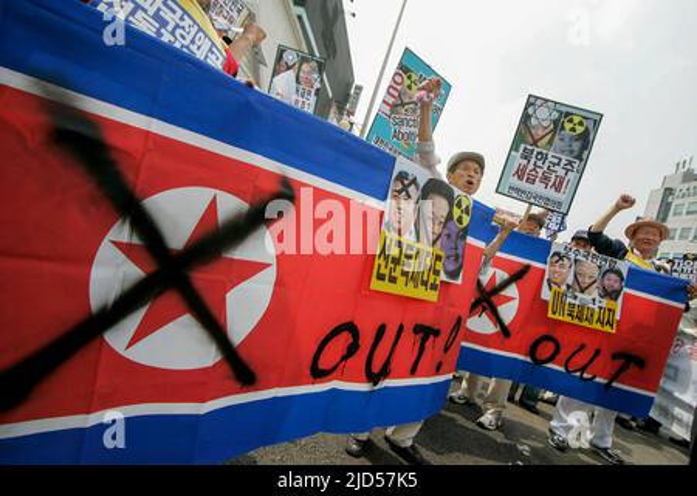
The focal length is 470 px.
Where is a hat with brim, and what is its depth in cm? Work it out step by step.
Location: (646, 225)
Endpoints: (626, 228), (666, 228)
Size in the image = 666 - 626 = 40 px
True size ≈ 30.8 cm
Distance from the camera = focal length * true size / size in the image = 470 * 30.8 / 40 = 361.9 cm
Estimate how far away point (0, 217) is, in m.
1.178
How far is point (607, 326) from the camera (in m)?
3.022
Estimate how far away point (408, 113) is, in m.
4.452
